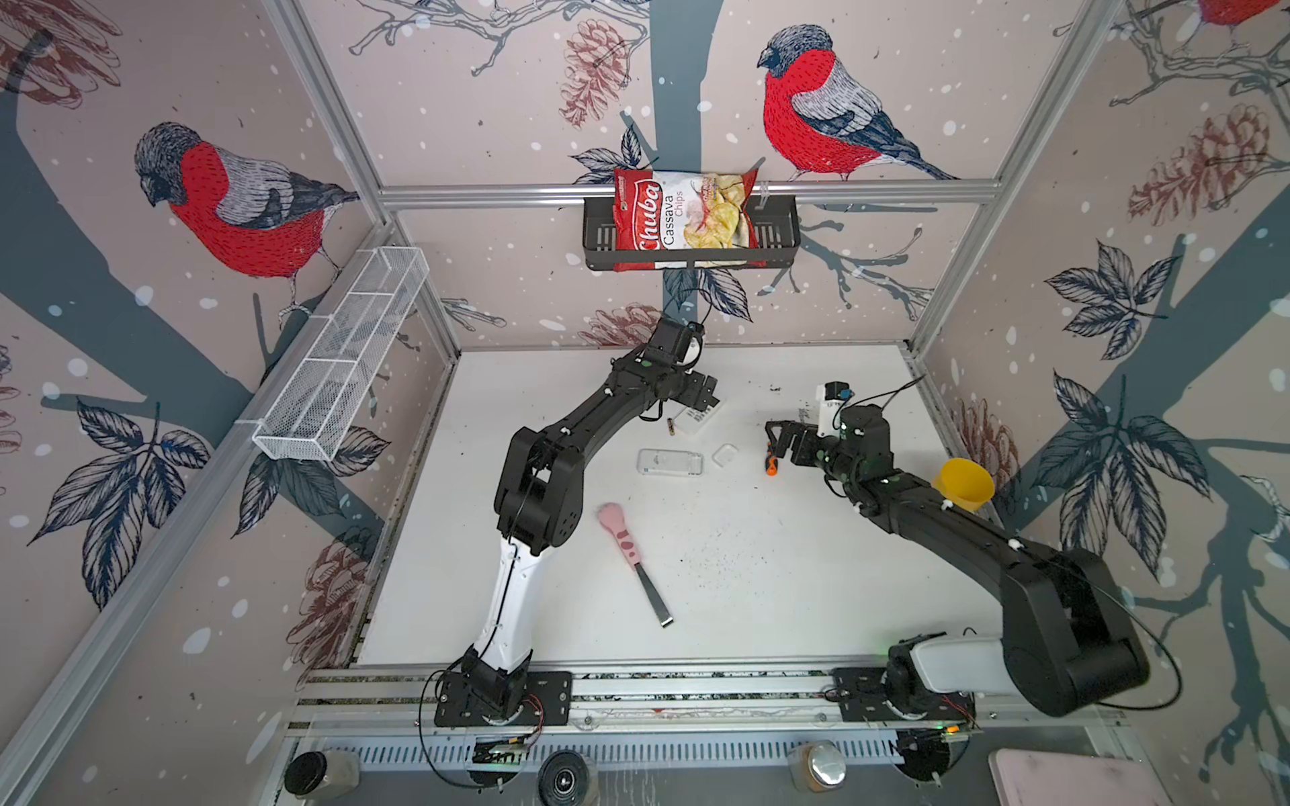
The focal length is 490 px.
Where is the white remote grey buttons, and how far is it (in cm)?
(651, 461), 100.6 cm
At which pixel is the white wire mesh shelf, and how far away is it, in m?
(339, 348), 0.803 m
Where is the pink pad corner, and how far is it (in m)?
(1020, 777), 0.660 m
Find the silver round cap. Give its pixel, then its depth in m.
(815, 765), 0.603 m
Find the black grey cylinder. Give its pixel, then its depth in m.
(312, 774), 0.610 m
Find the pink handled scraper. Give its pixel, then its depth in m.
(611, 514), 0.930 m
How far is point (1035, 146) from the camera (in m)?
0.87
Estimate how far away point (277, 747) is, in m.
0.71
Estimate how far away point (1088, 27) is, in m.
0.74
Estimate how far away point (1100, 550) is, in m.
0.76
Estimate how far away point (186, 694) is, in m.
0.59
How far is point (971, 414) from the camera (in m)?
1.07
